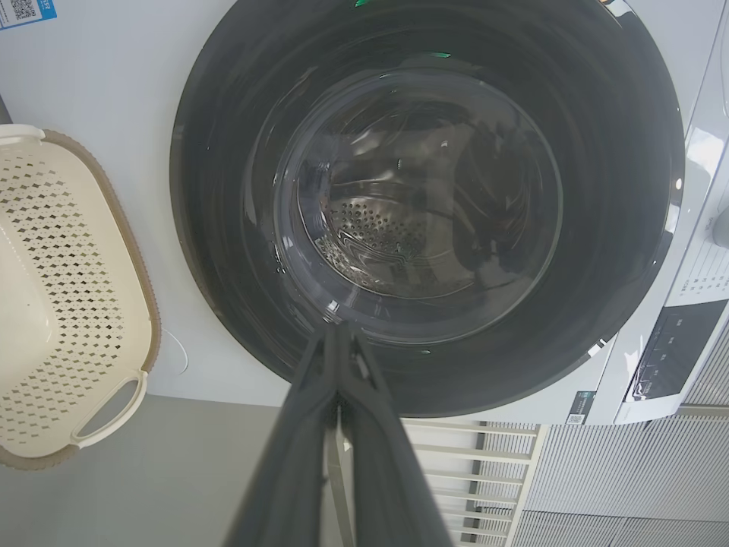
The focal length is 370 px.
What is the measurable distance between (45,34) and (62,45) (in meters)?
0.019

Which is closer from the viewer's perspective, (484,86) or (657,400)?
(484,86)

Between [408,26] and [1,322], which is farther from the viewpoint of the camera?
[1,322]

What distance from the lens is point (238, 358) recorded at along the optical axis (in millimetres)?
494

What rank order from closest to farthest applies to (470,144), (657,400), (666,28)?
(666,28) → (470,144) → (657,400)

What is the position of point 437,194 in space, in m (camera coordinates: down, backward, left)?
(-0.080, -0.382, -0.075)

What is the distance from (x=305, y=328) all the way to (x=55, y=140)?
29.8 cm

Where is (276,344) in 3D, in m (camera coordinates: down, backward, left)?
(0.079, -0.412, 0.098)

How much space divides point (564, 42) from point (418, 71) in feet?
0.361

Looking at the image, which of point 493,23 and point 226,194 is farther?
point 226,194

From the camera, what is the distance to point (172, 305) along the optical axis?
0.459 m

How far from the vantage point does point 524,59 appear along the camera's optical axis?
28.1cm

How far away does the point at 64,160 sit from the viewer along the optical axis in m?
0.327

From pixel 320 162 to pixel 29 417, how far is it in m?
0.392

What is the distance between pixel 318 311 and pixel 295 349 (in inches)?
2.01

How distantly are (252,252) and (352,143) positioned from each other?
0.489 ft

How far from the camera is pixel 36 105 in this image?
34.8 cm

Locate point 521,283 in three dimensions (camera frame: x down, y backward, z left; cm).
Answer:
(1.1, -39.1, -16.1)

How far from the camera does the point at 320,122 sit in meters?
0.346

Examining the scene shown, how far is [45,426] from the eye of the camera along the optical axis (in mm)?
346

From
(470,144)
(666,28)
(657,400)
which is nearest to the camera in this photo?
(666,28)

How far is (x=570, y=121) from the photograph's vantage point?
298 mm

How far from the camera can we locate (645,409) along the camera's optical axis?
469 mm
